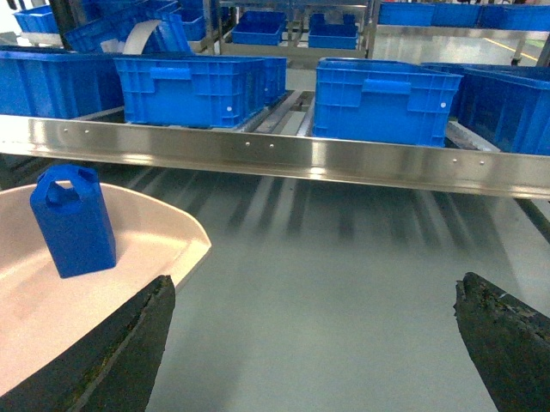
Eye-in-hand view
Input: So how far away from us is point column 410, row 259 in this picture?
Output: The distance from the camera to point column 410, row 259 is 943 millimetres.
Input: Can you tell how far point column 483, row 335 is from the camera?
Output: The photo places point column 483, row 335 at a depth of 87 millimetres.
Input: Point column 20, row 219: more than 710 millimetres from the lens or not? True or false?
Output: False.
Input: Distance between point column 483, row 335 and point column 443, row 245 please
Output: The direct distance between point column 483, row 335 and point column 443, row 245 works out to 997 millimetres.
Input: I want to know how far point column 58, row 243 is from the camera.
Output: The distance from the camera to point column 58, row 243 is 284 millimetres.
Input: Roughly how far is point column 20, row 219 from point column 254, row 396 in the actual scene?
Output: A string stretched from point column 20, row 219 to point column 254, row 396 would measure 540 millimetres.
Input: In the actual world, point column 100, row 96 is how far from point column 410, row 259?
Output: Point column 410, row 259 lies at a distance from point column 100, row 96 of about 985 millimetres.
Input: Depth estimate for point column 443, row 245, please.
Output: From the lens, point column 443, row 245 is about 990 millimetres away.
